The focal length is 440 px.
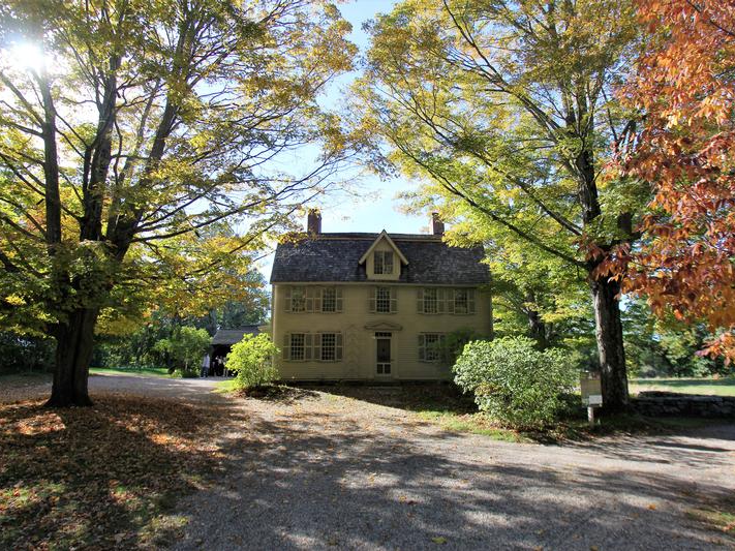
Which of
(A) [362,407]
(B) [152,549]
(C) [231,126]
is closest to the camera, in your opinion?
(B) [152,549]

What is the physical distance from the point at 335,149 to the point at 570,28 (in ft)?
20.1

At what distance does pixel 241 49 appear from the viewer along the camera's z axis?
10228mm

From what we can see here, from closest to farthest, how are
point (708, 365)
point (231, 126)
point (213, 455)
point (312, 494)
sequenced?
1. point (312, 494)
2. point (213, 455)
3. point (231, 126)
4. point (708, 365)

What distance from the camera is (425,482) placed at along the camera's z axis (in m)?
6.42

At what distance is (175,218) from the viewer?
36.8ft

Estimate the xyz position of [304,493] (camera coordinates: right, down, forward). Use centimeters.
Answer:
(-85, 295, 599)

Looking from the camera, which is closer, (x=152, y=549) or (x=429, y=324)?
(x=152, y=549)

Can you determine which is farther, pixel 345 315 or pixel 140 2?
pixel 345 315

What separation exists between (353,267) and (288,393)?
7.60m

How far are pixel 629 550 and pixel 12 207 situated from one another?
1375 cm

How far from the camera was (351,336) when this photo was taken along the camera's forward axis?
71.5 ft

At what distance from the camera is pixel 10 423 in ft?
29.3

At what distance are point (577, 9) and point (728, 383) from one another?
90.2ft

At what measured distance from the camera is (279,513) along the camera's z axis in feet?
17.4

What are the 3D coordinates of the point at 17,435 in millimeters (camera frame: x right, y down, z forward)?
(-6284, 2877, 8025)

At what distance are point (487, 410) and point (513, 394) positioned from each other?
37.0 inches

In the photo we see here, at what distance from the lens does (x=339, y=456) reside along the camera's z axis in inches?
317

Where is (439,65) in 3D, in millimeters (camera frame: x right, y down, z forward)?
(1909, -5514, 11582)

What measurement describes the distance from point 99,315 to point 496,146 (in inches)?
485

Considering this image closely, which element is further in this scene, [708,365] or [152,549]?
[708,365]

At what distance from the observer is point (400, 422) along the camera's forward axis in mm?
12353

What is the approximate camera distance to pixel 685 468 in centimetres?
779
